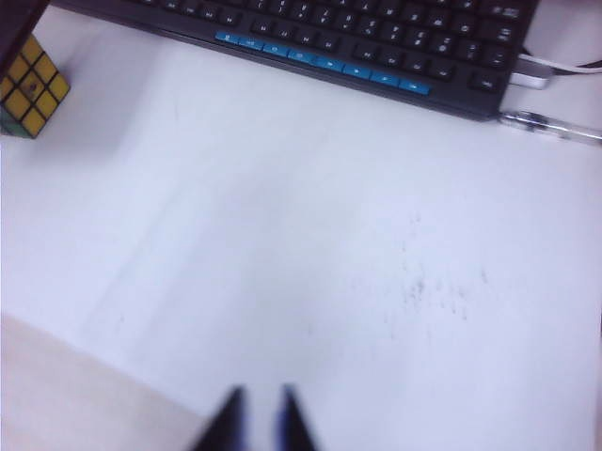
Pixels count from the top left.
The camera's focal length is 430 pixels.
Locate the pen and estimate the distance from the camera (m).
(550, 127), 0.304 m
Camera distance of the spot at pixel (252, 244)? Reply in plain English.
The distance between the lens and the spot at pixel (252, 244) is 0.279 m.
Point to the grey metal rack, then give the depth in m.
I don't see any grey metal rack in this image.
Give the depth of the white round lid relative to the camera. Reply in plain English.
I can't find the white round lid in this picture.
